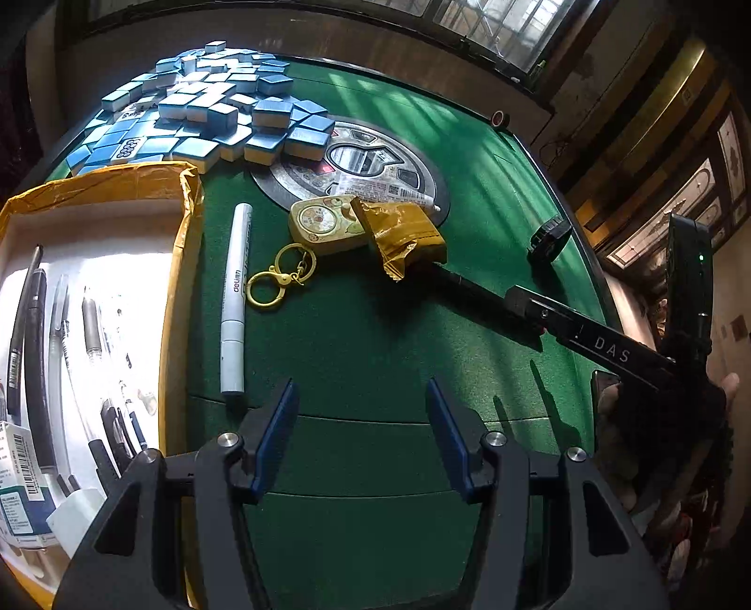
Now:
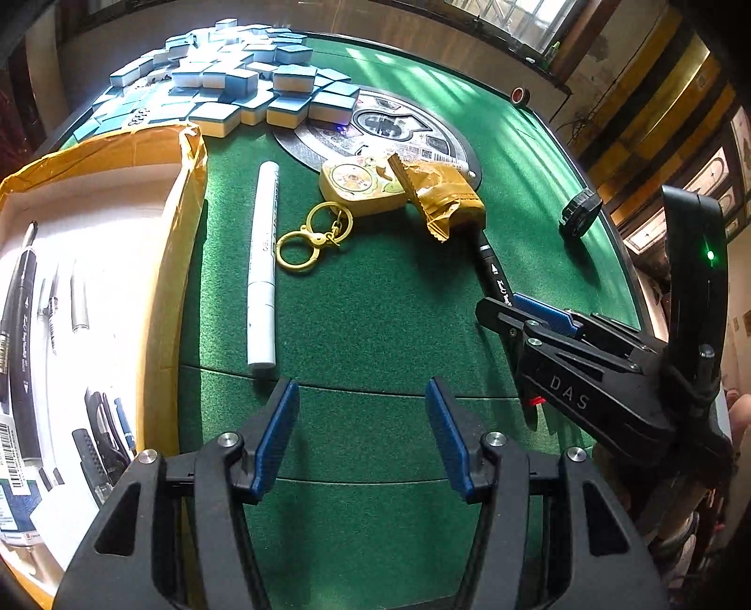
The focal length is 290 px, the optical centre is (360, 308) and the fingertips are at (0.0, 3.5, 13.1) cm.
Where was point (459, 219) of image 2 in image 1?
[416, 257]
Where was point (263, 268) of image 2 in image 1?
[233, 307]
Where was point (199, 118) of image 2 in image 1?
[182, 155]
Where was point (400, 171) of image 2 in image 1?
[360, 213]
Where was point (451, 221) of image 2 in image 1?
[408, 260]
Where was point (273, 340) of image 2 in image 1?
[241, 371]
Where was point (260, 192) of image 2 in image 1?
[234, 232]
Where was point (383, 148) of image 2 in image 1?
[352, 186]
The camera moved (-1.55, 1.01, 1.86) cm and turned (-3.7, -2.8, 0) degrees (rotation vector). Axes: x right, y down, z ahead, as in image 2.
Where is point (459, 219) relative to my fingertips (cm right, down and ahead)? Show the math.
Same point in image 1: (416, 257)
Lens distortion: too large to triangulate
Depth ≈ 18.8 cm
Right of the camera ≈ 6.9 cm
Down from the camera ≈ -6.2 cm
Offset = (right, down, depth) - fingertips = (6.9, -6.2, 18.8) - (0.0, 3.5, 13.1) = (6.9, -9.7, 5.7) cm
Would the fingertips close on that exact spot? no
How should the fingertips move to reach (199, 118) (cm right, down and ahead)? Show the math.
Same point in image 1: (182, 155)
Lens distortion: too large to triangulate
Depth ≈ 18.4 cm
Right of the camera ≈ -14.2 cm
Down from the camera ≈ -16.6 cm
Offset = (right, down, depth) - fingertips = (-14.2, -16.6, 18.4) - (0.0, 3.5, 13.1) = (-14.2, -20.1, 5.3) cm
Would the fingertips close on that exact spot? no
